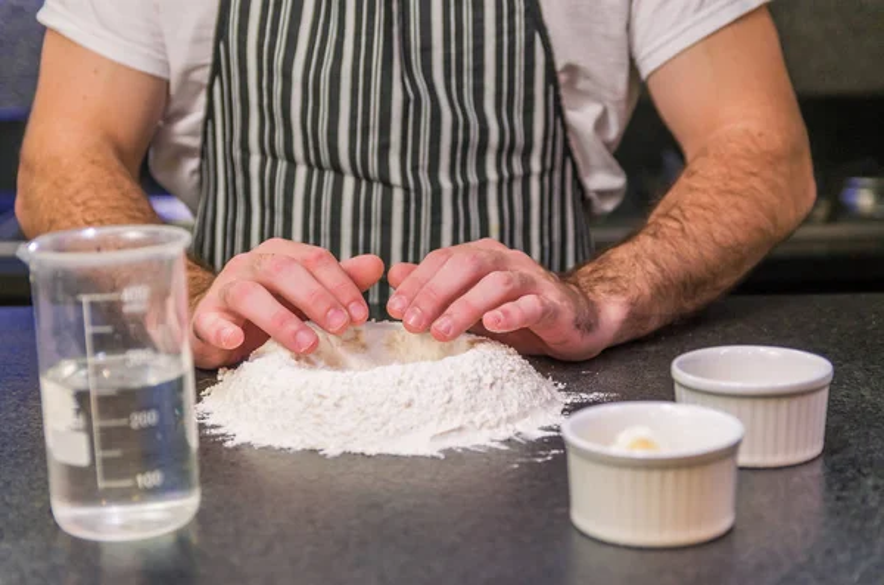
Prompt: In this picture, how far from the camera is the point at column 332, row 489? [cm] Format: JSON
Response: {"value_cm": 99.4}

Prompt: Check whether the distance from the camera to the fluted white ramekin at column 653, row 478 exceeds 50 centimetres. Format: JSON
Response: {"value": true}

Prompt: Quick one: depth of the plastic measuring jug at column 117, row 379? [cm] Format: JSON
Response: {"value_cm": 93.1}

